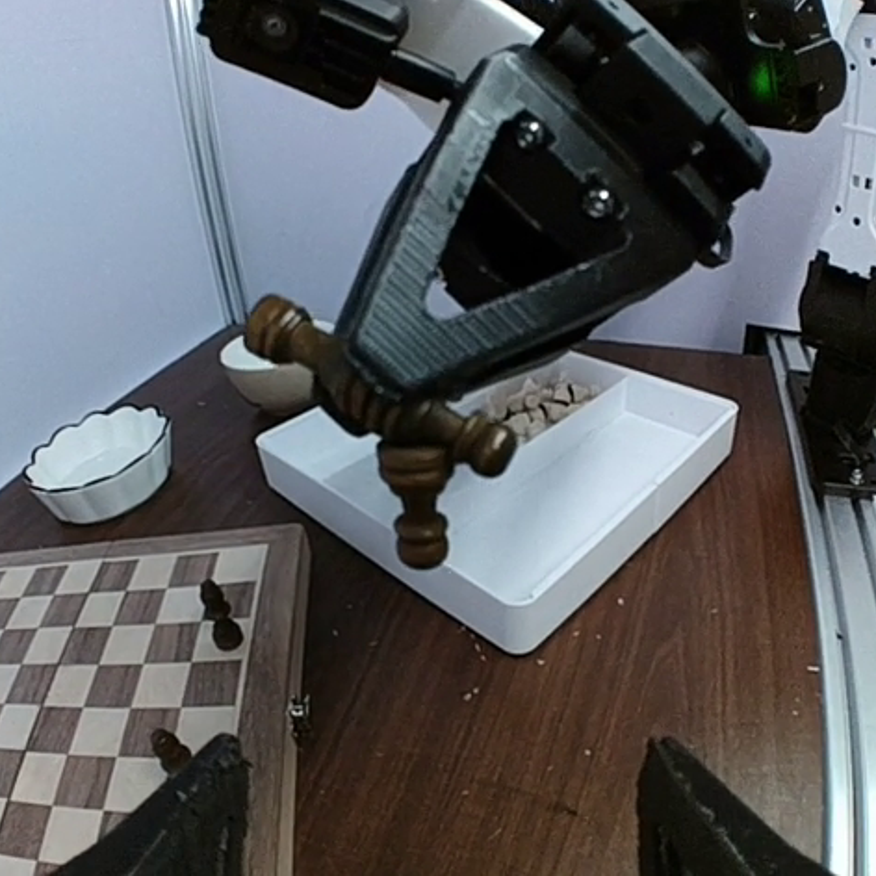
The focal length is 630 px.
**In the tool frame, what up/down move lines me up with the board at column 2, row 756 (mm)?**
162 millimetres down

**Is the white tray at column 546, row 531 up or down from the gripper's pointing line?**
down

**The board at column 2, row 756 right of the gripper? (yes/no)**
no

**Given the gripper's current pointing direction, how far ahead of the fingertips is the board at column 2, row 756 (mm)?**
93 millimetres

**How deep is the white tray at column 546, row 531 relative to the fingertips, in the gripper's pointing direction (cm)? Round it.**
28 centimetres

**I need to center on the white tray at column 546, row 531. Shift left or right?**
right

